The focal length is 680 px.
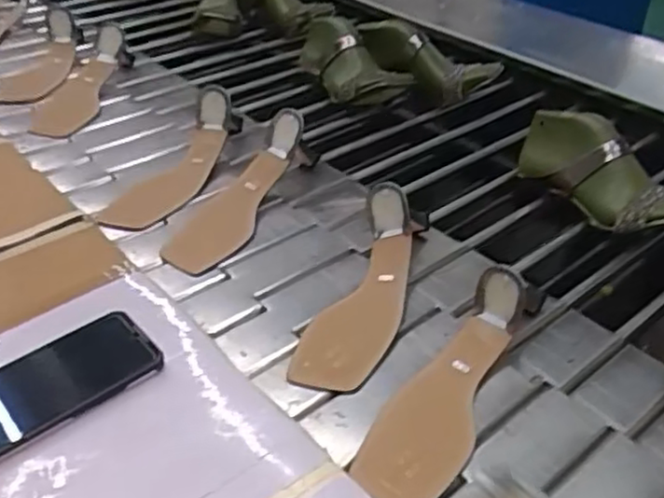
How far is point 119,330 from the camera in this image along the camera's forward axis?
0.56 meters

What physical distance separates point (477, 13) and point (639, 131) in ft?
1.49

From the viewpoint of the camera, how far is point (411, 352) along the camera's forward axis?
2.005 feet

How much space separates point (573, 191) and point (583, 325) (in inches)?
8.02

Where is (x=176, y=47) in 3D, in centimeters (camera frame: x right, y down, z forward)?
(-28.1, -36.6, 125.4)

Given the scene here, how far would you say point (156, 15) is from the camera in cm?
138.8

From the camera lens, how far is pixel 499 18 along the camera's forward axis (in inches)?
49.37

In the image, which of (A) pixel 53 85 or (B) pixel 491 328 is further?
(A) pixel 53 85

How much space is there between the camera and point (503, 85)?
3.391ft

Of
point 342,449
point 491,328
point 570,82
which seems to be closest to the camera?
point 342,449

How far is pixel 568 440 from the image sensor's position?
1.732 ft

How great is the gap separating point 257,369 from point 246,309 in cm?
8.4

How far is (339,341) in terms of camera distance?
1.999ft

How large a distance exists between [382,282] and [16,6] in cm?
103.8

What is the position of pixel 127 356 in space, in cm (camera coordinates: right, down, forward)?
(-15.9, 8.4, 54.0)

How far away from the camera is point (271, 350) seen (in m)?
0.62

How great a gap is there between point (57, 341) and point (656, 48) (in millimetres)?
1087

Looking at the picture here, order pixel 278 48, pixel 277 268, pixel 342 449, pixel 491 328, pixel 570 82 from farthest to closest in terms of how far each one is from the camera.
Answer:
1. pixel 278 48
2. pixel 570 82
3. pixel 277 268
4. pixel 491 328
5. pixel 342 449

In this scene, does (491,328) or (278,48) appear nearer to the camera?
(491,328)

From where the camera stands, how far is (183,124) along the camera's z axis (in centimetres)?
97.3

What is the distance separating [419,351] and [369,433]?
0.10m

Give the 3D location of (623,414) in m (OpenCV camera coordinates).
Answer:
(0.242, 0.137, 0.550)

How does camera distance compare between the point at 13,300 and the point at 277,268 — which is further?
the point at 277,268
